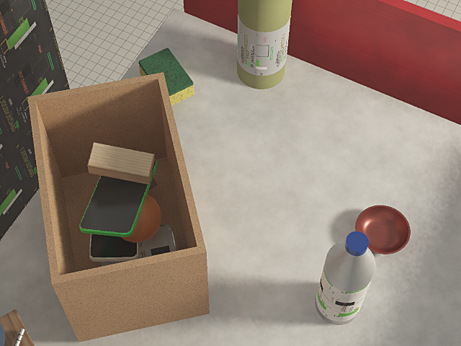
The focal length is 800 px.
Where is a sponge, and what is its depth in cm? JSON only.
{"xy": [172, 74], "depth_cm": 141.7}
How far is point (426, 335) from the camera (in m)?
1.212
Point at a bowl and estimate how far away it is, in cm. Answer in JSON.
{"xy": [384, 228], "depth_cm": 129.9}
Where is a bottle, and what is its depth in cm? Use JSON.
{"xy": [345, 280], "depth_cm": 108.6}
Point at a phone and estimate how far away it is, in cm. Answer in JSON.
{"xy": [114, 206], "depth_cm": 114.8}
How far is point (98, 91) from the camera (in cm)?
117.5
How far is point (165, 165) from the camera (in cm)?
136.0
